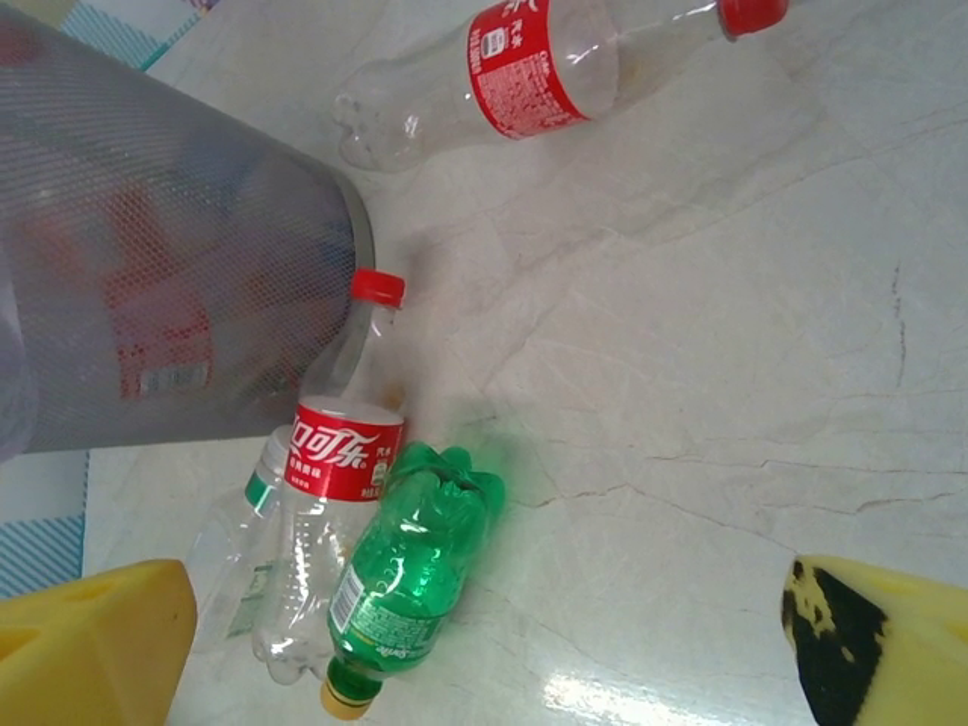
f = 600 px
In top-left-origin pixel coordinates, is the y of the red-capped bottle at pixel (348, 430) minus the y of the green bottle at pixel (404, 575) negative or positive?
negative
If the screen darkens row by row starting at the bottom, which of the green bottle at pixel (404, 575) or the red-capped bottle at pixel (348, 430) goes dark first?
the green bottle
